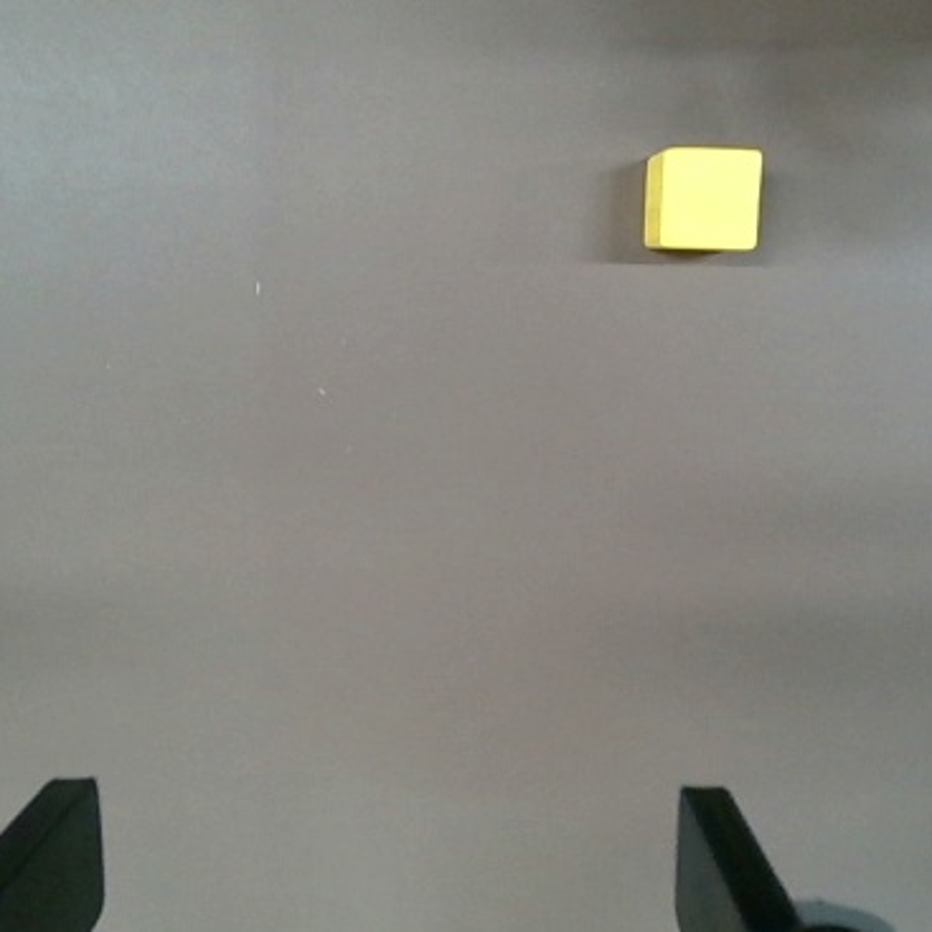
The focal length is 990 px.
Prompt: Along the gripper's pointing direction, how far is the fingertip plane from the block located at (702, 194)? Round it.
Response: It's 0.35 metres.

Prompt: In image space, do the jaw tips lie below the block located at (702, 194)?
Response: Yes.

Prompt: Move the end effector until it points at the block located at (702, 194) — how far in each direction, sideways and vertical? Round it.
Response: Move the gripper 0.13 metres right and 0.15 metres up.

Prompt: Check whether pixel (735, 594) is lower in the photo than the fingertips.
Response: No.

